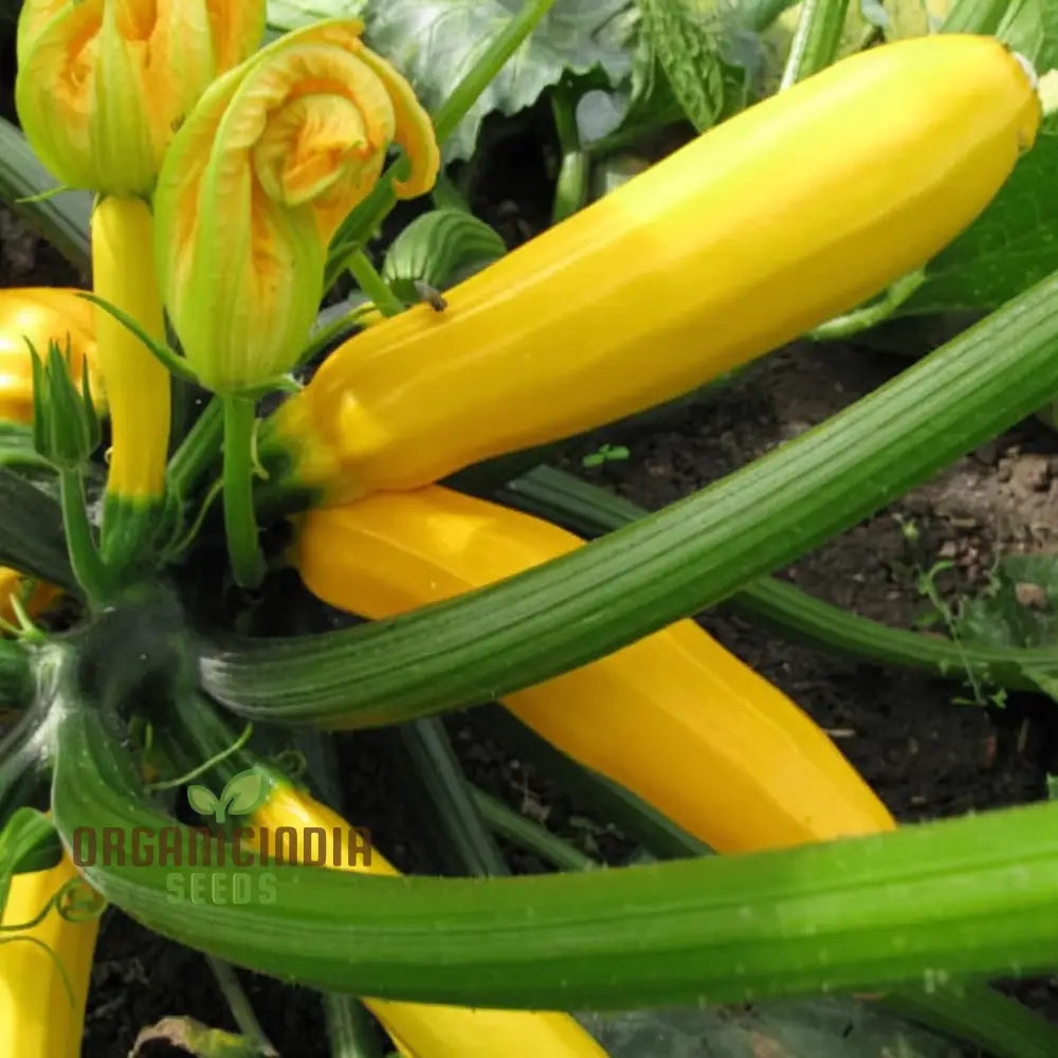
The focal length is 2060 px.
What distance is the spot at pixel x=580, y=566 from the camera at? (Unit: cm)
The depth is 47.5 cm.
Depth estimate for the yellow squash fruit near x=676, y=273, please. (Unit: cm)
Approximately 51.9 cm.
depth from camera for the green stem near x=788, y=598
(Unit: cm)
Estimated at 61.8 cm.
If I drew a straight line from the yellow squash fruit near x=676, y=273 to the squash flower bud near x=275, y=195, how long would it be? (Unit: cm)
It's about 11.8 cm.
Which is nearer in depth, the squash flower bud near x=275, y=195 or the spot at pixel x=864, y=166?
It looks like the squash flower bud near x=275, y=195 is nearer.
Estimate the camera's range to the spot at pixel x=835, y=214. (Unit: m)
That's 0.516 m.
